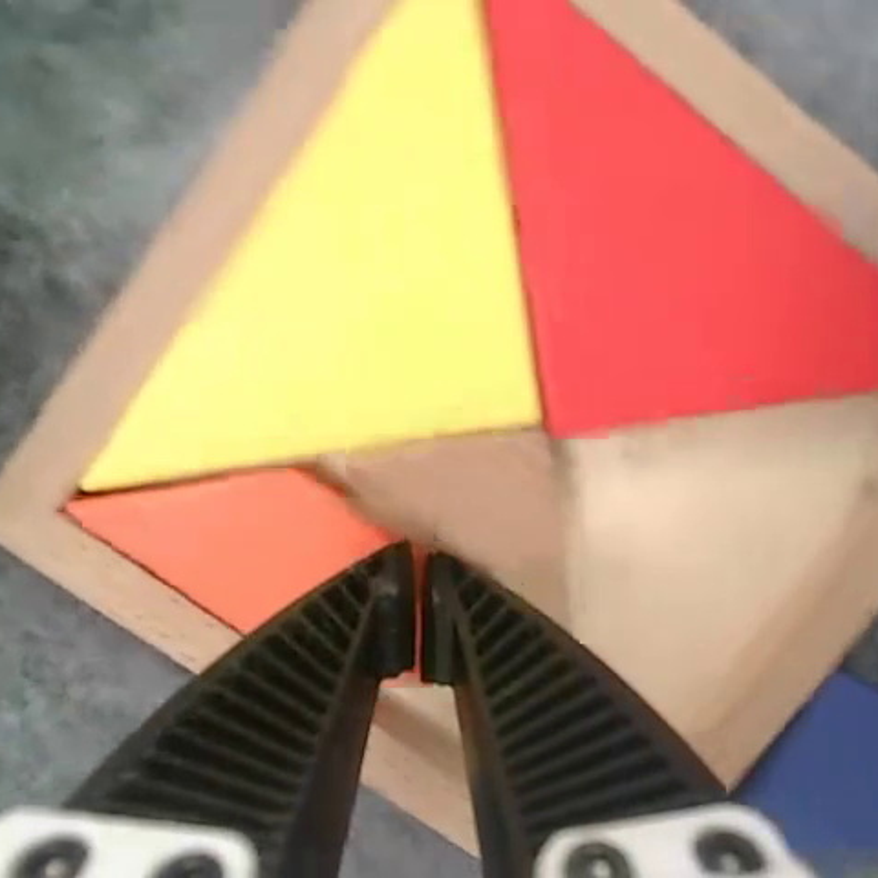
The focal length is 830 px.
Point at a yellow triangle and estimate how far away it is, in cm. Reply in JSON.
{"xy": [363, 321], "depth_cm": 12.2}
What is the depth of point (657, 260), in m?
0.123
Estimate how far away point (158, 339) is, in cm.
12.1
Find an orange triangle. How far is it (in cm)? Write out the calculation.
Pixel: (246, 540)
Edges: (184, 593), (265, 471)
Apparent span = √((265 − 184)² + (593 − 471)²) = 146 px
Actual span ≈ 2.3 cm
Distance from the camera = focal length × actual span ÷ apparent span = 830 × 2.3 ÷ 146 = 13.1 cm
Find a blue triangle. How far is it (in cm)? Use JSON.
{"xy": [862, 776], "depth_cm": 14.5}
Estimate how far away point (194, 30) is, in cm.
12.5
